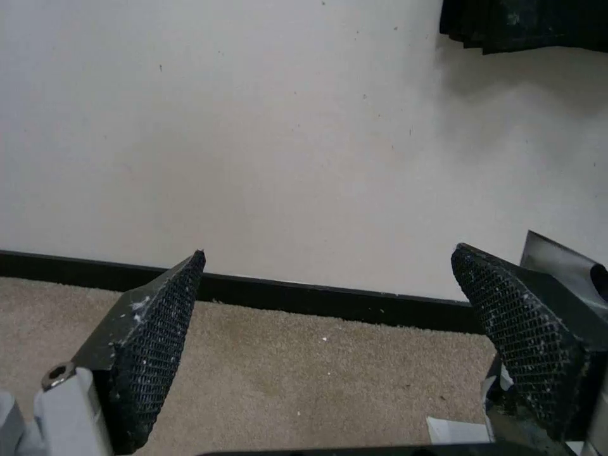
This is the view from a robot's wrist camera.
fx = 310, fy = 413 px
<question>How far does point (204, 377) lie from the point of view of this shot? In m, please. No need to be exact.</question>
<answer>Approx. 0.53 meters.</answer>
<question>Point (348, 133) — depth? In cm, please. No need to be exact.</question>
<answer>Approx. 50 centimeters.</answer>
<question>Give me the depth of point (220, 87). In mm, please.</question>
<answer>Approx. 502 millimeters.</answer>
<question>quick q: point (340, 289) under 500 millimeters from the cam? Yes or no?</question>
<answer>No.</answer>
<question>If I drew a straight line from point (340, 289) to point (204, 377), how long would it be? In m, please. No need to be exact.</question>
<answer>Approx. 0.28 meters.</answer>
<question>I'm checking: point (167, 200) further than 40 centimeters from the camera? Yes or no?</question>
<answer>Yes.</answer>
